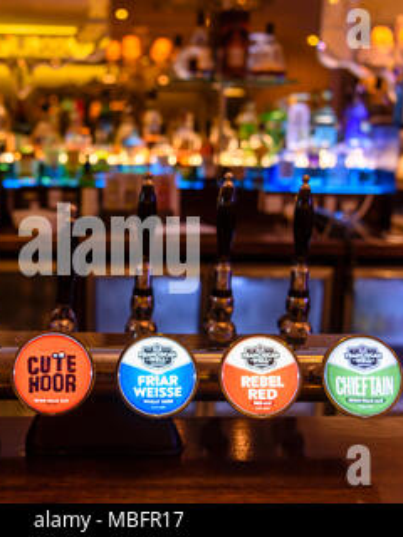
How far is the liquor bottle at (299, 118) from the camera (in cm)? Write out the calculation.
Edge pixels: (299, 93), (297, 150)
Physical span ≈ 27.4 cm
Span in pixels = √((299 - 297)² + (150 - 93)²) = 57 px
Focal length ≈ 710 px
Depth = focal length × physical span / span in pixels = 710 × 27.4 / 57 = 341.3 cm
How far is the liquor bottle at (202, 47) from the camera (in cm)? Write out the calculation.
Edge pixels: (199, 9), (204, 77)
Physical span ≈ 31.1 cm
Span in pixels = √((204 - 199)² + (77 - 9)²) = 68 px
Depth = focal length × physical span / span in pixels = 710 × 31.1 / 68 = 324.7 cm
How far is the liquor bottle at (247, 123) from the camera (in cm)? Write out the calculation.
Edge pixels: (252, 101), (241, 146)
Physical span ≈ 22.8 cm
Span in pixels = √((252 - 241)² + (146 - 101)²) = 46 px
Depth = focal length × physical span / span in pixels = 710 × 22.8 / 46 = 351.9 cm
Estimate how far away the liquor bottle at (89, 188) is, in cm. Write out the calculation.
Edge pixels: (87, 160), (87, 215)
Physical span ≈ 23.6 cm
Span in pixels = 215 - 160 = 55 px
Depth = focal length × physical span / span in pixels = 710 × 23.6 / 55 = 304.7 cm
